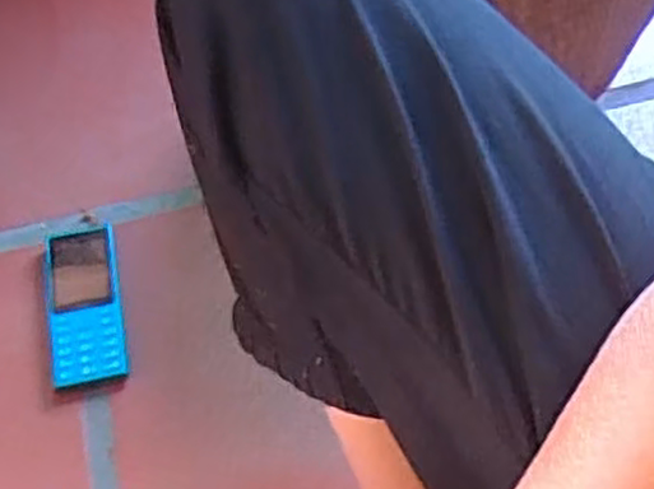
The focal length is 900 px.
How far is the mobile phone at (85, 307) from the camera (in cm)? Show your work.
Edge pixels: (72, 231), (92, 385)
Real size across the line of sight ≈ 11.3 cm
Size in pixels = √((92 − 72)² + (385 − 231)²) = 155 px
Depth = focal length × real size ÷ size in pixels = 900 × 11.3 ÷ 155 = 65.6 cm
